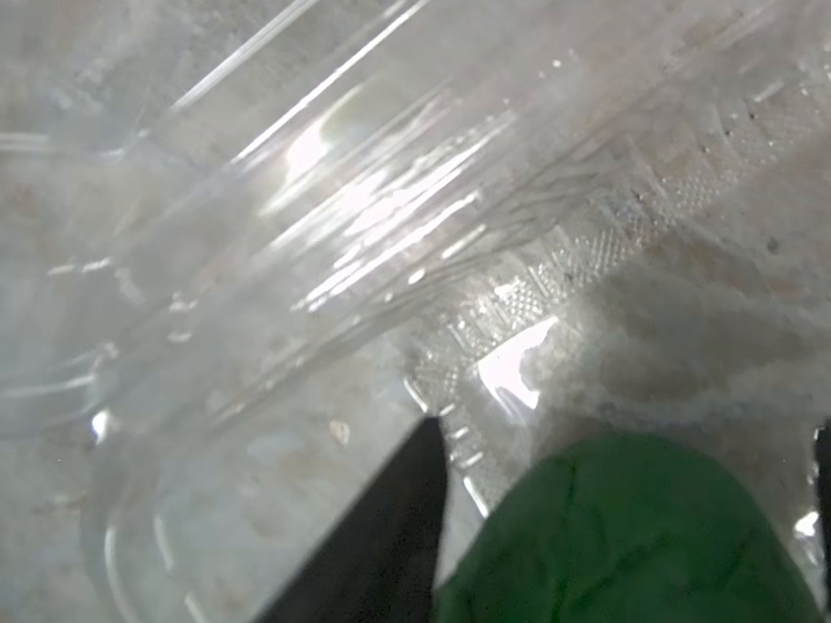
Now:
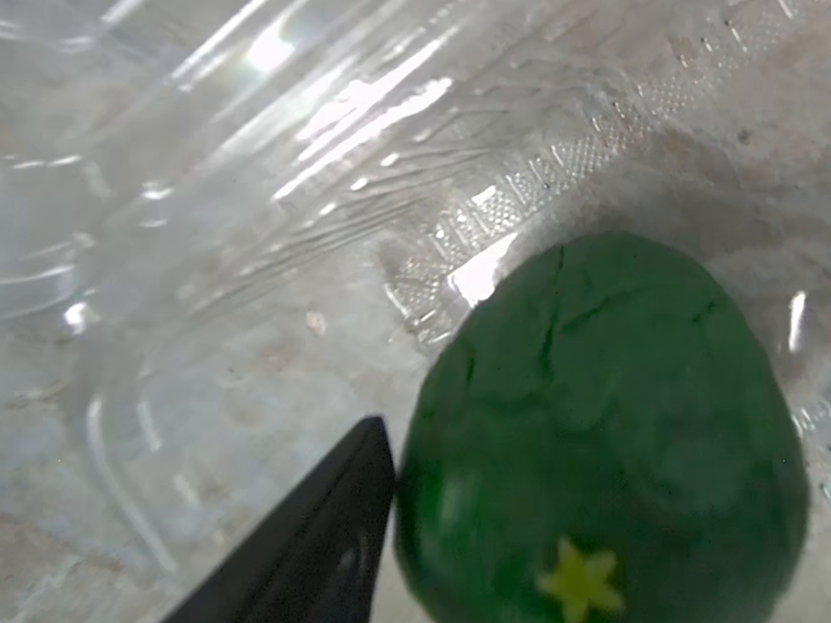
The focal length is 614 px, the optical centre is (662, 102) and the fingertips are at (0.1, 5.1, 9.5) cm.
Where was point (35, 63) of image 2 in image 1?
[77, 172]
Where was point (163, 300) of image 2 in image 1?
[188, 409]
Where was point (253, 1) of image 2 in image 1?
[288, 112]
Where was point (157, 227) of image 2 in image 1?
[183, 341]
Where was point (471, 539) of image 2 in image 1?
out of view
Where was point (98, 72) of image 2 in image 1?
[138, 178]
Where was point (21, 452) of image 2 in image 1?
[44, 560]
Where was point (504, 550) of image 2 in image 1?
out of view
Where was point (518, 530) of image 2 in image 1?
out of view
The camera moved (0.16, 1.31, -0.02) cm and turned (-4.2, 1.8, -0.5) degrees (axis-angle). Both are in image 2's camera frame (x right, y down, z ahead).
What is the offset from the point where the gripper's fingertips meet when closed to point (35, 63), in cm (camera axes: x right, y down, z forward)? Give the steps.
Match in image 1: (77, 172)
Lens distortion: small, but non-square pixels can throw off triangulation
Depth by eye ≈ 15.1 cm
Right of the camera = (x − centre x) × depth / focal length = (35 − 662) × 15.1 / 614 = -15.4 cm
Down from the camera = (y − centre y) × depth / focal length = (63 − 102) × 15.1 / 614 = -1.0 cm
Offset = (right, down, depth) − fingertips = (-15.4, -1.0, 15.1) − (0.1, 5.1, 9.5) = (-15.5, -6.1, 5.6) cm
Between the fingers? no
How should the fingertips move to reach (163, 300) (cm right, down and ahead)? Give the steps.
Match in image 1: (188, 409)
Lens distortion: small, but non-square pixels can throw off triangulation
Depth by eye ≈ 15.8 cm
Right of the camera ≈ -12.8 cm
Down from the camera ≈ 4.8 cm
Offset = (right, down, depth) − fingertips = (-12.8, 4.8, 15.8) − (0.1, 5.1, 9.5) = (-12.9, -0.3, 6.3) cm
Between the fingers? no
